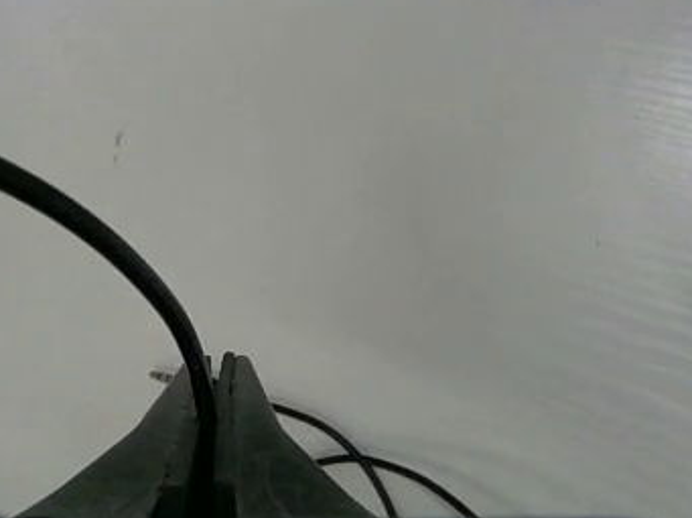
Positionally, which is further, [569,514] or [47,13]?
[47,13]

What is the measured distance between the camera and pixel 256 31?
0.278m

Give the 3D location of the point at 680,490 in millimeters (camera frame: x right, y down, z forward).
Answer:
(90, 63, 228)

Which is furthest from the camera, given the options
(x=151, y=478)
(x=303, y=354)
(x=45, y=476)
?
(x=45, y=476)

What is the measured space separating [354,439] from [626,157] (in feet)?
0.383

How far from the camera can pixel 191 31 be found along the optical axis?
0.939 feet

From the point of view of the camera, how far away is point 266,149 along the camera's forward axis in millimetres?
273

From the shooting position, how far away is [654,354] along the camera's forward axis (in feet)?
0.765

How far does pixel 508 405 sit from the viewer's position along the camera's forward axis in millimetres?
244

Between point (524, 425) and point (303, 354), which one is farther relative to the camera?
point (303, 354)

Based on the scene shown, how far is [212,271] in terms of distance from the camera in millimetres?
276

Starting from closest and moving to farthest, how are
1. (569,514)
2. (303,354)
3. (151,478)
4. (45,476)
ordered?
(151,478)
(569,514)
(303,354)
(45,476)

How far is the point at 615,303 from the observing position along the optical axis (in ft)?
0.779

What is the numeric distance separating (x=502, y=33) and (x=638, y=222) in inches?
2.75

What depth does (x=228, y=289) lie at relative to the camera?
274 mm

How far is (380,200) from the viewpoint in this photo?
0.260 m

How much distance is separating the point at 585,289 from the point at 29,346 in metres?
0.200

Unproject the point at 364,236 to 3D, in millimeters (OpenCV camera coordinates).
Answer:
(5, -7, 261)

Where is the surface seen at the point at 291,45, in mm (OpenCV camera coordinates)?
(-19, -72, 274)

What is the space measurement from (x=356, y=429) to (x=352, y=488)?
19 millimetres

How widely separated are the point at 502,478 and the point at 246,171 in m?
0.128

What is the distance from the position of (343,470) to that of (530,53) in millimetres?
141
